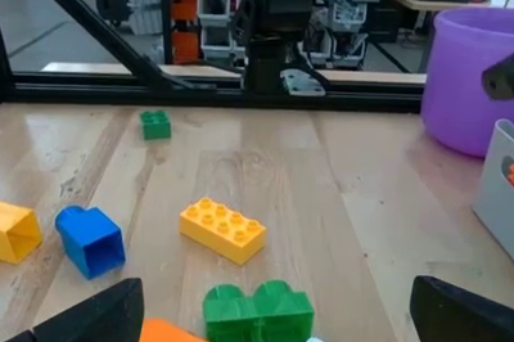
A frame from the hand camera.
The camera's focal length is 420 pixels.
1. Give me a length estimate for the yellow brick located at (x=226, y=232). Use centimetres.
roughly 6.7 centimetres
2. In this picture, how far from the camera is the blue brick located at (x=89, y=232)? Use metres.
roughly 0.293 metres
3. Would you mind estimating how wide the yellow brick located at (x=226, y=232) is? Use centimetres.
roughly 3.4 centimetres
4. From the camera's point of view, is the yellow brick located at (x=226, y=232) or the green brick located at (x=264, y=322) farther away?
the yellow brick
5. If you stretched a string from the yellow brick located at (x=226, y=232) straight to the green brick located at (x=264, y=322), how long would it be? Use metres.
roughly 0.095 metres
